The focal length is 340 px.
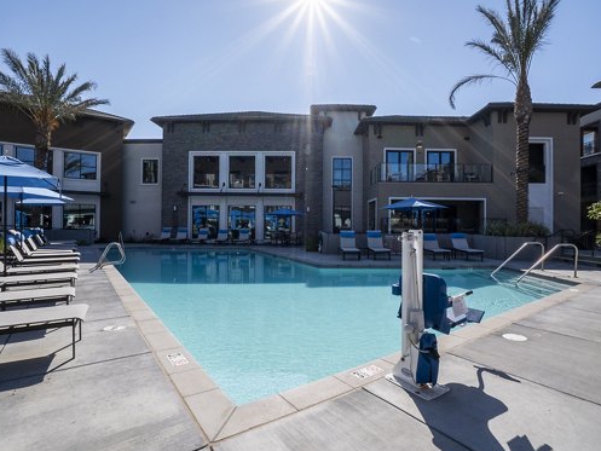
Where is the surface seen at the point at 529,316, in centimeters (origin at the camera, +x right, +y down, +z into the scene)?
(382, 151, 556)

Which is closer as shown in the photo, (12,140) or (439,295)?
(439,295)

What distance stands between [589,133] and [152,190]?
112 feet

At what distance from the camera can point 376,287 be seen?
10170 mm

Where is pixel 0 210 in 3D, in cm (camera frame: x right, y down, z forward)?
(-1961, -97, 2305)

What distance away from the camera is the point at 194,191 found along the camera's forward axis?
988 inches

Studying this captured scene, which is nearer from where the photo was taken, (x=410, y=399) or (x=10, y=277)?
(x=410, y=399)

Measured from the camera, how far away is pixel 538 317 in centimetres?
551

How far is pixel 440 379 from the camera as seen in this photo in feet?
11.0

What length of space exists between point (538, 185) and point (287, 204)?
52.9 ft

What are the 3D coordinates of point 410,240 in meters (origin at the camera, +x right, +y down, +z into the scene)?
(0.98, 0.13, 3.00)

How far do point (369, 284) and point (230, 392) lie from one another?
23.3 ft

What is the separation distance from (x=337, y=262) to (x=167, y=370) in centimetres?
1060

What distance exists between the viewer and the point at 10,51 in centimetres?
1797

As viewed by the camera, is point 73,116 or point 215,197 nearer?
point 73,116

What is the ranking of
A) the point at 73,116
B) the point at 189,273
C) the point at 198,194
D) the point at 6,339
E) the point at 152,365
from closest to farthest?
the point at 152,365, the point at 6,339, the point at 189,273, the point at 73,116, the point at 198,194

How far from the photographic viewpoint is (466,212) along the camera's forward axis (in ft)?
72.2

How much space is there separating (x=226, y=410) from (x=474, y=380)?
236cm

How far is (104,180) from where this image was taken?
82.8ft

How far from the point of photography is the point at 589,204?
24.6 m

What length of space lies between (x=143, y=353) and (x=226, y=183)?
879 inches

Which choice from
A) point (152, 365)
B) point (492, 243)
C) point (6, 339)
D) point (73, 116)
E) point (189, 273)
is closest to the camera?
point (152, 365)

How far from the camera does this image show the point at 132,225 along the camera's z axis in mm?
26528
